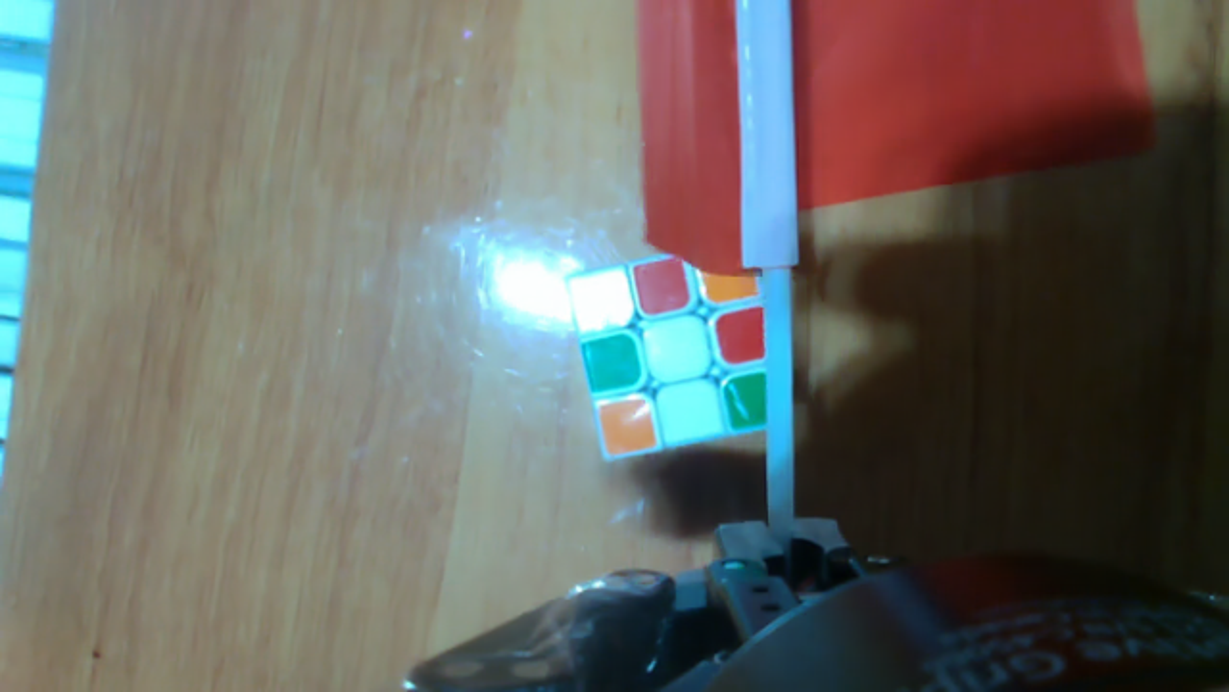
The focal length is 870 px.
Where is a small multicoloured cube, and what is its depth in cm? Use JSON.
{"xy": [667, 318], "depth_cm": 24.5}
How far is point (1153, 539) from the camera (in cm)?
29.6
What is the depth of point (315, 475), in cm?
30.9
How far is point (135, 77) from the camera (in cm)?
30.6
